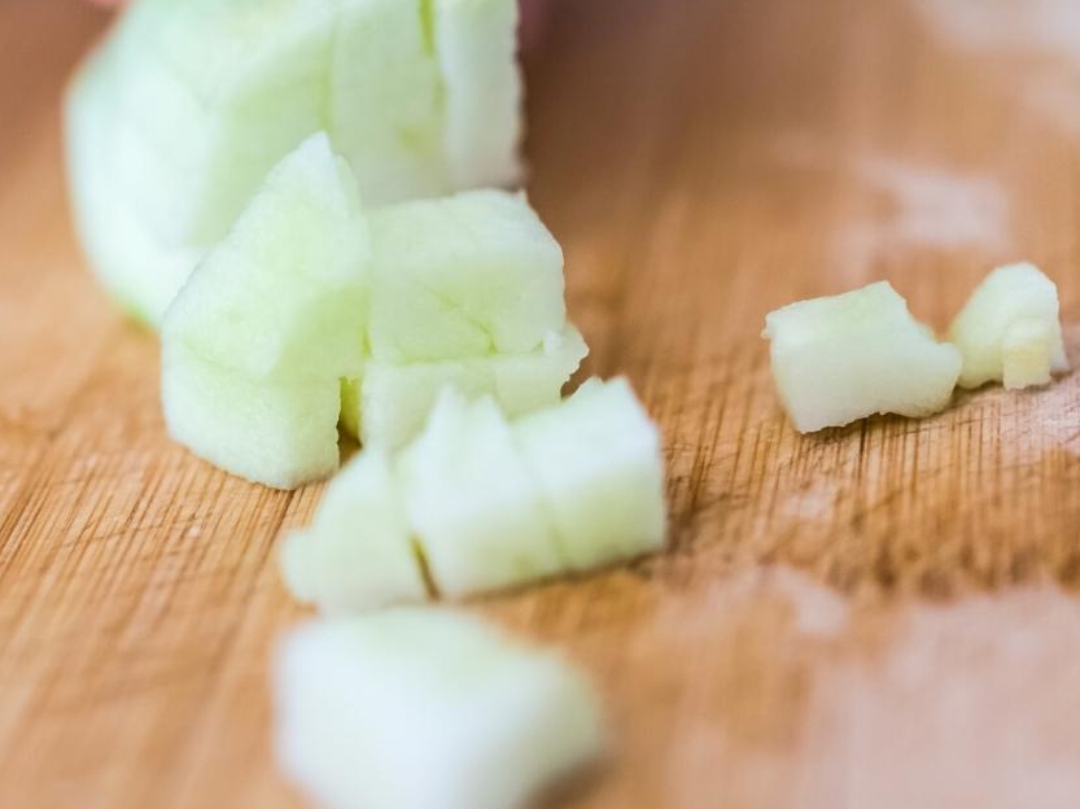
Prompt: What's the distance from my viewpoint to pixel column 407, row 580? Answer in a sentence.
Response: The camera sees pixel column 407, row 580 at a depth of 0.236 m.

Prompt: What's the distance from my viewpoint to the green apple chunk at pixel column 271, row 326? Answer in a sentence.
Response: The camera sees the green apple chunk at pixel column 271, row 326 at a depth of 0.252 m.

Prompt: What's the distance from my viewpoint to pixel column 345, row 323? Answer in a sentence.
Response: The camera sees pixel column 345, row 323 at a depth of 0.254 m.

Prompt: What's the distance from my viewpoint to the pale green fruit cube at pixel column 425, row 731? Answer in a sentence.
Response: The camera sees the pale green fruit cube at pixel column 425, row 731 at a depth of 0.210 m.

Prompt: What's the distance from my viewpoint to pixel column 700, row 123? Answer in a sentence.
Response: The camera sees pixel column 700, row 123 at a depth of 0.332 m.

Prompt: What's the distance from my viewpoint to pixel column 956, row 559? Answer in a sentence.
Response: The camera sees pixel column 956, row 559 at a depth of 0.240 m.

